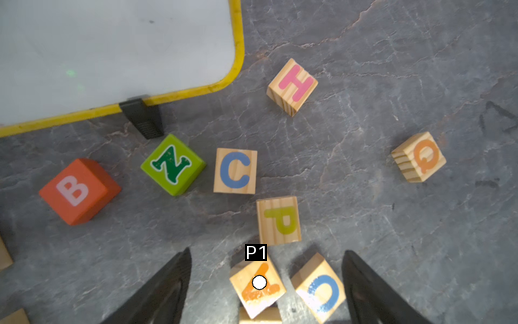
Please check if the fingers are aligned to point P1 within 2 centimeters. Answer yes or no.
No
